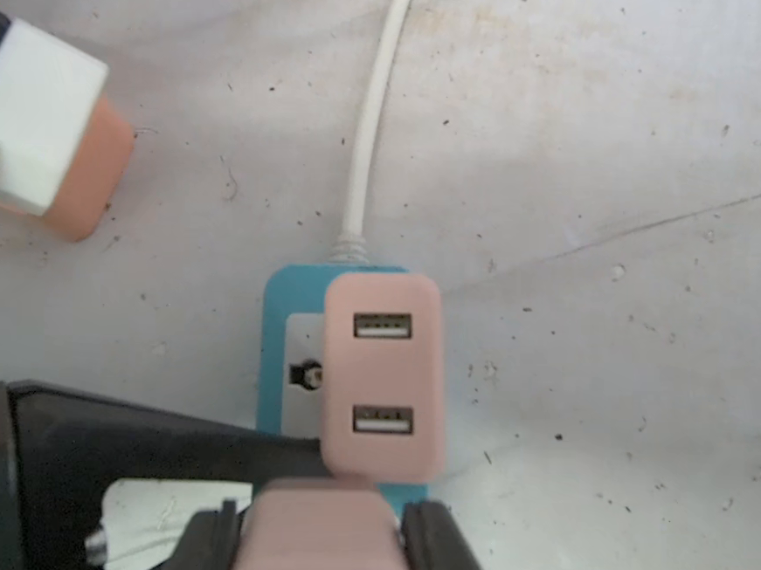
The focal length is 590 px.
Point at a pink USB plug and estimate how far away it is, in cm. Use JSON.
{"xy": [385, 388], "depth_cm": 12.2}
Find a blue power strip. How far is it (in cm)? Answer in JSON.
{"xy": [298, 287], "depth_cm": 17.7}
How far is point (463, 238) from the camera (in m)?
0.207
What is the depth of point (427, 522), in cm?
8.7
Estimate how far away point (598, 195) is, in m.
0.208
